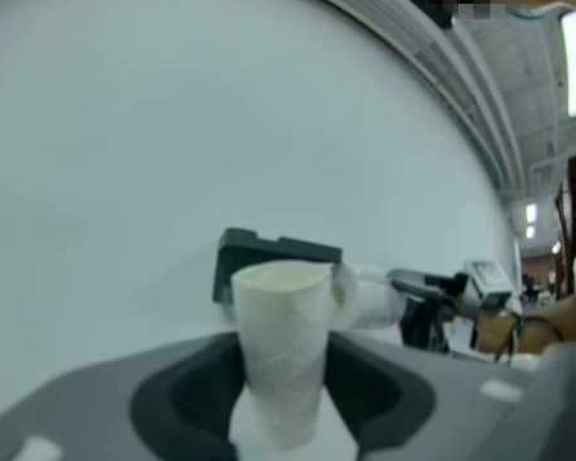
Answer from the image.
Is point (334, 174) further back in the scene than point (421, 172)?
1) No
2) Yes
Answer: 1) No
Tell me whether point (437, 150) is closer to the camera than point (190, 183).
1) No
2) Yes
Answer: 1) No
Quick one: point (394, 115) or point (278, 181), which is farther out from the camera?
1) point (278, 181)
2) point (394, 115)
Answer: 2) point (394, 115)
Distance of point (197, 76) from the lens?
1) 160 mm
2) 684 mm
3) 1416 mm
4) 331 mm
Answer: 4) 331 mm
Let me check the distance from point (278, 181) to point (197, 76).
1) 149 mm
2) 74 mm
3) 298 mm
4) 37 mm
Answer: 3) 298 mm
how far is point (437, 150) from point (190, 183) in real life
1) 1172 mm
2) 1995 mm
Answer: 1) 1172 mm
